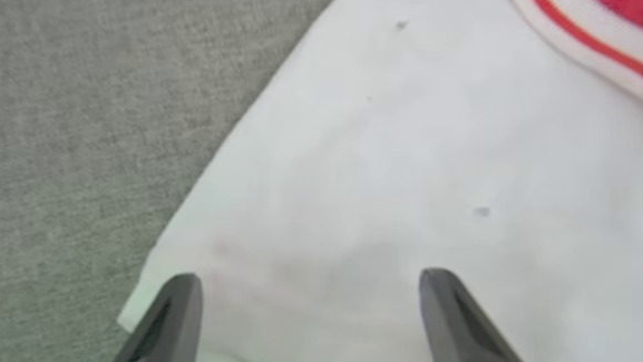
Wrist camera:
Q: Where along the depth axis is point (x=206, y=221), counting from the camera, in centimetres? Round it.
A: 12 centimetres
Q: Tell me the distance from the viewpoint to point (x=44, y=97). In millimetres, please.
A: 127 millimetres
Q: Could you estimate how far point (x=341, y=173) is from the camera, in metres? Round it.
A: 0.12 metres
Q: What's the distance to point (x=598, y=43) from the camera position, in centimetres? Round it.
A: 13 centimetres
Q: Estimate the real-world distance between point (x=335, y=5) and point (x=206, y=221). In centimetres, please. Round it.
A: 6 centimetres
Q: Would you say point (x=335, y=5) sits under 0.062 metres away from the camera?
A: no
